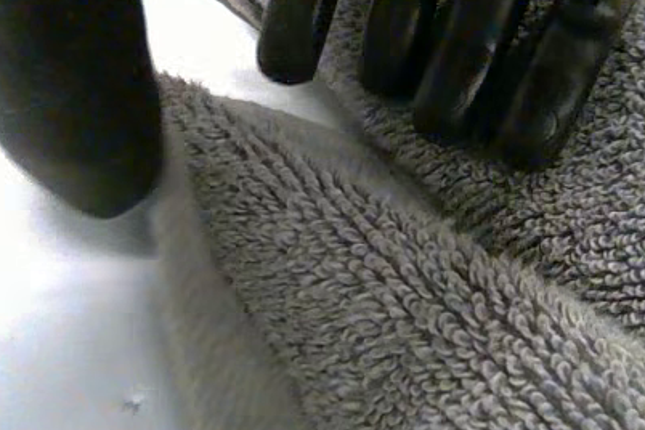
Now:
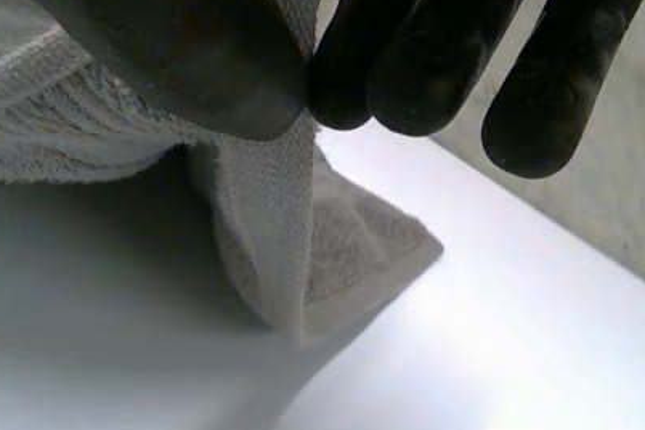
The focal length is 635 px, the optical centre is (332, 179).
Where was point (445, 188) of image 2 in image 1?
out of view
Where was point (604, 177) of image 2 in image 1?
out of view
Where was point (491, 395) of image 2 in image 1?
out of view
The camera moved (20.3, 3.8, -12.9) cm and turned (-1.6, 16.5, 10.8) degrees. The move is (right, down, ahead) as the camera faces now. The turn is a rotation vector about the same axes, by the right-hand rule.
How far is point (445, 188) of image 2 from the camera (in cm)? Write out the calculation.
Same point in image 1: out of view, so can't triangulate
Depth ~ 58.0 cm
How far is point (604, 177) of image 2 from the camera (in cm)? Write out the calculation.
Same point in image 1: out of view, so can't triangulate
Depth ~ 60.9 cm
